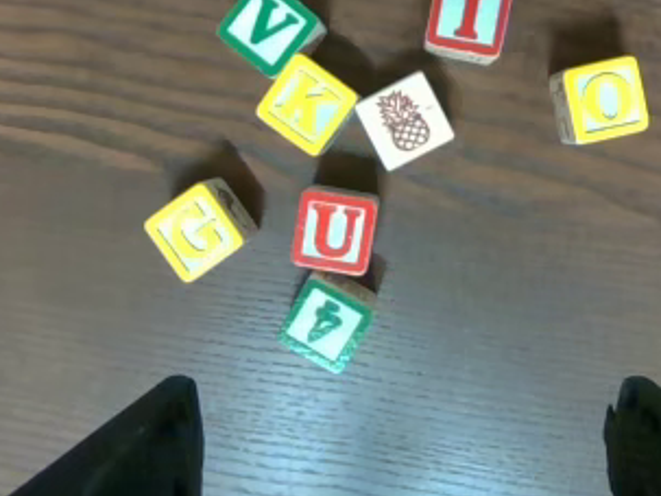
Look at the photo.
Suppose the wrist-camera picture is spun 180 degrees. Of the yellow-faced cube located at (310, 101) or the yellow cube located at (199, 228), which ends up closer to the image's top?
The yellow cube
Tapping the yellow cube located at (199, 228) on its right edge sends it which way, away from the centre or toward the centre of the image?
Away from the centre
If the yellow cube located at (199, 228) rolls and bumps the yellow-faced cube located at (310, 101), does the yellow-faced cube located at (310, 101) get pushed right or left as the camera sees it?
Right
